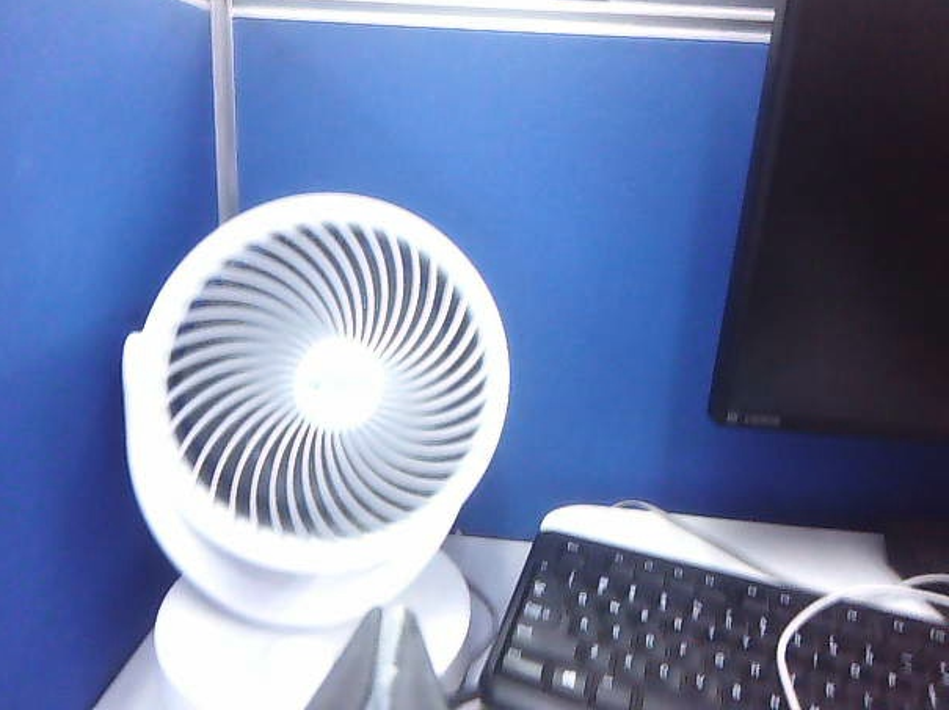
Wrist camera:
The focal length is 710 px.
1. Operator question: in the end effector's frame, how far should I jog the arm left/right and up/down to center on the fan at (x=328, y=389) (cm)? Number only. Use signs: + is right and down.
-6.0, 11.9
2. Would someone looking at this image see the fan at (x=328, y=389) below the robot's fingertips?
no
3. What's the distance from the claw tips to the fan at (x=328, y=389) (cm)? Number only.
27.1
